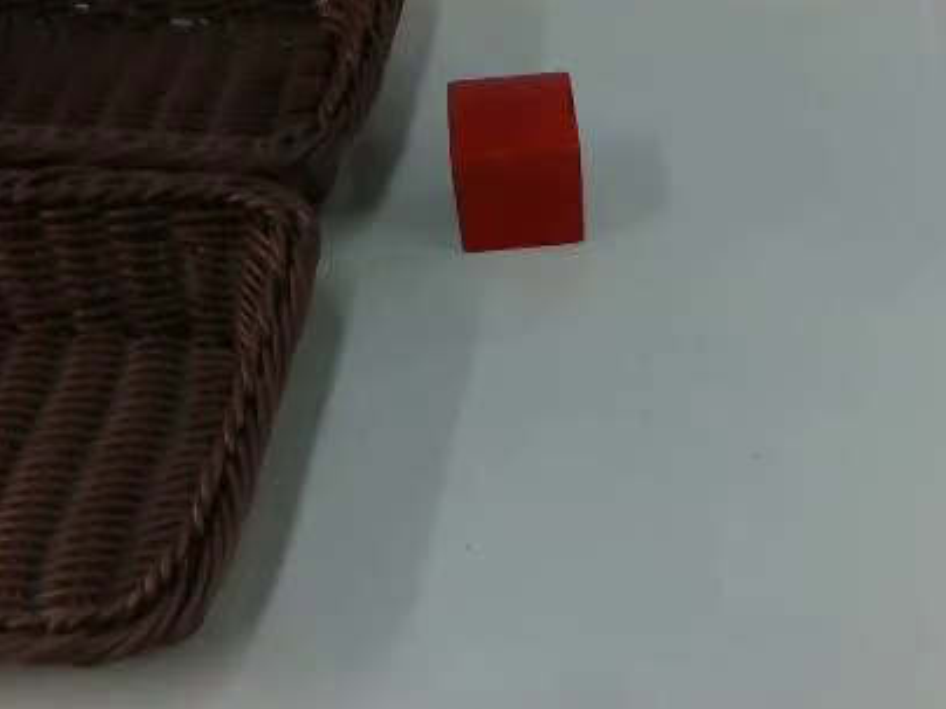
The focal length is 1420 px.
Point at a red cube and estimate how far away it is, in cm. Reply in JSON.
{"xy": [513, 127], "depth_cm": 54.7}
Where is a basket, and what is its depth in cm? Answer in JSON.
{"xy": [59, 345], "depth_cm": 53.5}
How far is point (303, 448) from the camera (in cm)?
51.3
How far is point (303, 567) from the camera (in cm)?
47.9
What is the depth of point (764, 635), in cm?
45.2
